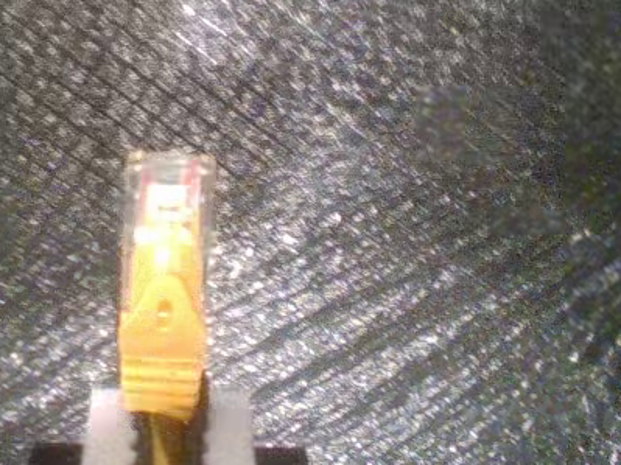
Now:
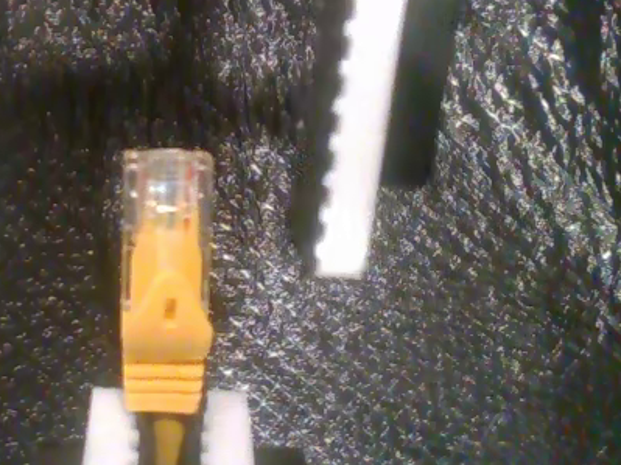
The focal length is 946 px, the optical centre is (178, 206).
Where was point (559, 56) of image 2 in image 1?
out of view
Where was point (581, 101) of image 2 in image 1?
out of view
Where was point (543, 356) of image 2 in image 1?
out of view
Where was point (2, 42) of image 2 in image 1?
out of view
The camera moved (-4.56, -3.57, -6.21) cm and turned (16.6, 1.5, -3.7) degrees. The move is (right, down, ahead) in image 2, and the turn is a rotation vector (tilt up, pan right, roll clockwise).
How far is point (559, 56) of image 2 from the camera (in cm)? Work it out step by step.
Match in image 1: out of view, so can't triangulate
Depth ≈ 40.6 cm
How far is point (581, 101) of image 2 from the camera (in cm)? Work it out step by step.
Match in image 1: out of view, so can't triangulate
Depth ≈ 40.4 cm
